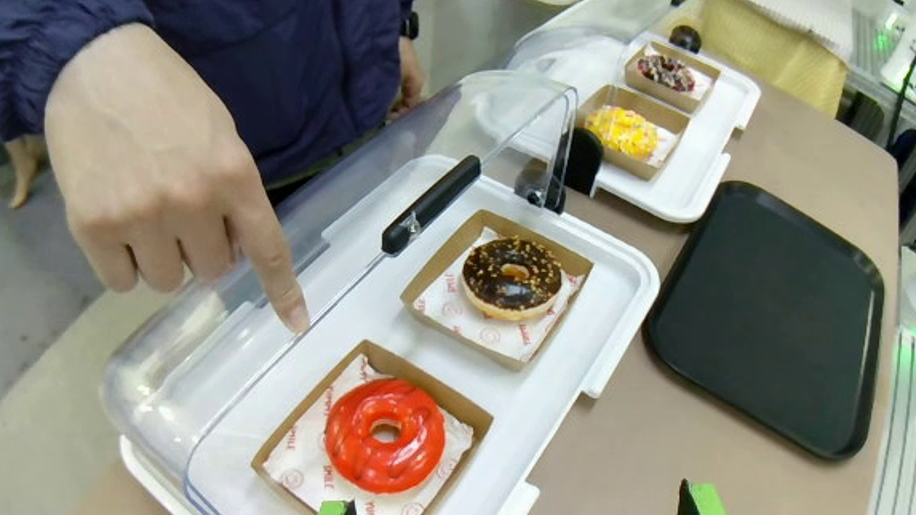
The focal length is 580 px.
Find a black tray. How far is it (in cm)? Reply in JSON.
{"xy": [768, 314], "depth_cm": 58.1}
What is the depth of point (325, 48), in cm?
57.8
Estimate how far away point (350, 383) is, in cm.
46.2
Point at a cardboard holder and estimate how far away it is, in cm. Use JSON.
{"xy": [576, 266], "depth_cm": 56.3}
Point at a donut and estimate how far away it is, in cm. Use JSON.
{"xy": [376, 466], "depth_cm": 40.4}
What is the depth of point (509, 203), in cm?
60.4
